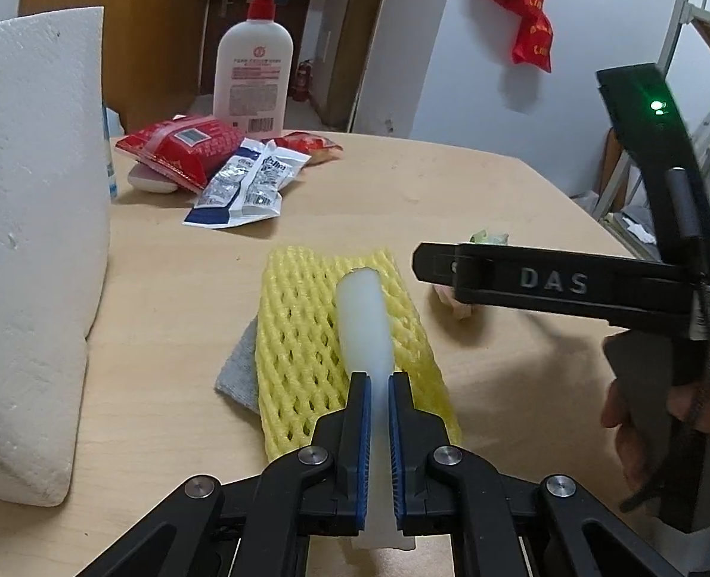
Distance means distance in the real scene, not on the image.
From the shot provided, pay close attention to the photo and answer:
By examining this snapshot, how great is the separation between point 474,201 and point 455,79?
1355mm

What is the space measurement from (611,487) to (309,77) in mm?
4027

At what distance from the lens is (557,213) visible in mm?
415

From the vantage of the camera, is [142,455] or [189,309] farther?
[189,309]

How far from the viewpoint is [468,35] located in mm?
1256

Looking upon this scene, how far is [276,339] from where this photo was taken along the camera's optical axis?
0.430 ft

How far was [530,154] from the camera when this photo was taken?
5.788ft

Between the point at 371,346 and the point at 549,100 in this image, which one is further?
the point at 549,100

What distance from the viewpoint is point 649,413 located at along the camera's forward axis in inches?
4.08

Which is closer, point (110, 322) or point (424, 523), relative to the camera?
point (424, 523)

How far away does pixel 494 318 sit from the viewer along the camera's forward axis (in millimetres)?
235

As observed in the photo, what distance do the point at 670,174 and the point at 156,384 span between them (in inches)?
8.94

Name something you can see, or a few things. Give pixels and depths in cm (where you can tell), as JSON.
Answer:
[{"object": "white foam tube", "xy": [362, 309], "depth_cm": 13.3}, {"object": "yellow foam net", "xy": [303, 350]}, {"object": "packet", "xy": [487, 236]}, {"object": "grey cloth", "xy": [236, 371], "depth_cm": 16.0}]

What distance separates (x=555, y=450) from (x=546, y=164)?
2.10 meters

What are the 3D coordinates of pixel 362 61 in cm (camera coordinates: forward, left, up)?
(246.3, -3.2, 176.5)

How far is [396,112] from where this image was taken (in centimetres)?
166.7

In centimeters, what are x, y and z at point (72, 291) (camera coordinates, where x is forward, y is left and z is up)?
(13.8, 13.6, -0.1)

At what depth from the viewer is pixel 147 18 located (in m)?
1.16
